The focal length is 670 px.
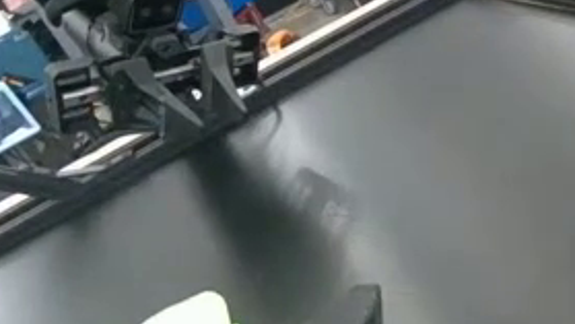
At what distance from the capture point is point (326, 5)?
14.141 ft

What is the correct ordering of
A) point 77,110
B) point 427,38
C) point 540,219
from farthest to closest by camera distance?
point 427,38 → point 77,110 → point 540,219

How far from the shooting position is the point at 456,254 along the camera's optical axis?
379 millimetres

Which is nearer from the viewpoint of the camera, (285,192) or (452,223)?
(452,223)

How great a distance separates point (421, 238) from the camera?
412 mm

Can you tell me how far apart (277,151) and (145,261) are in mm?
155

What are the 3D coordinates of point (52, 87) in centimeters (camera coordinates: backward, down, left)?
(-53.7, -5.3, 16.6)

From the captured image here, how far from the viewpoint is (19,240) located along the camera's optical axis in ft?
2.464

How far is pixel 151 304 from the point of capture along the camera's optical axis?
1.676 feet

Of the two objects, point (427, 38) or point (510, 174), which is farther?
point (427, 38)

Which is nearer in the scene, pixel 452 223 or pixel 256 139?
pixel 452 223

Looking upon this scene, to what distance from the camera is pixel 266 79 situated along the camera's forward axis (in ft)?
2.636

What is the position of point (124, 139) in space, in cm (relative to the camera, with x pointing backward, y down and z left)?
(-80.4, -2.4, 17.5)

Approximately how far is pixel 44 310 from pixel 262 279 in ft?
0.737

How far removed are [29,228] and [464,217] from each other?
50.6cm

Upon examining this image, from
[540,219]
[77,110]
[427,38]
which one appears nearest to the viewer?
[540,219]

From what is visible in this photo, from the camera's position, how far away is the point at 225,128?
2.535ft

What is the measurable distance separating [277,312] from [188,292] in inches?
3.97

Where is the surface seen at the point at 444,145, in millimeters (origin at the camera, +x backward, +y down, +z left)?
(-498, -13, -119)

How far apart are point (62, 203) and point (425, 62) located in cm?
40.5

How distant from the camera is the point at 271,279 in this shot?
0.457 meters

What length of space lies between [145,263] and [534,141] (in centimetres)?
32.7

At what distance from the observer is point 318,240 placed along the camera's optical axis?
18.57 inches
